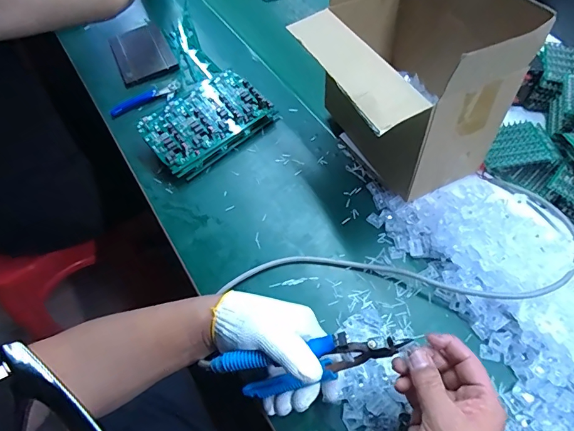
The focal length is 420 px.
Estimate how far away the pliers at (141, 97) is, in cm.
70.5
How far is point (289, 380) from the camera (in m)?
0.396
